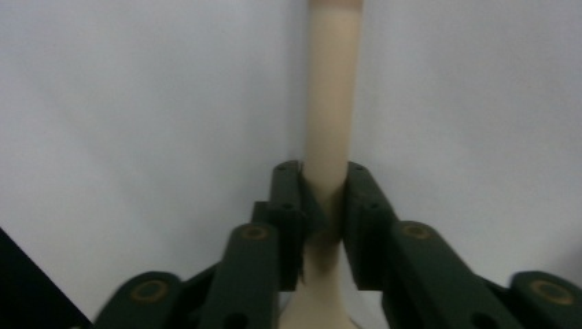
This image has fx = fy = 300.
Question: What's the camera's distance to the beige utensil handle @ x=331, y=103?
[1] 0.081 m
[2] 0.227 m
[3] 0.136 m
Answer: 1

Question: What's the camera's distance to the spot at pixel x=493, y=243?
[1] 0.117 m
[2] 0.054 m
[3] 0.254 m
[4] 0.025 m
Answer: 1

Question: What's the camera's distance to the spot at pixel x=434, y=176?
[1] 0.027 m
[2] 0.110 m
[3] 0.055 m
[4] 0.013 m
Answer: 2

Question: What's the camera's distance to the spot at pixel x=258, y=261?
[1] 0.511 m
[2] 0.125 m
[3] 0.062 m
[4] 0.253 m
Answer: 3

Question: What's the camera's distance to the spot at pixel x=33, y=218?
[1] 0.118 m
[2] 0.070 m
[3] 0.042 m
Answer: 1

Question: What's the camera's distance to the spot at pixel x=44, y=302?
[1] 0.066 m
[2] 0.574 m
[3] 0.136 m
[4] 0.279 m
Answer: 3

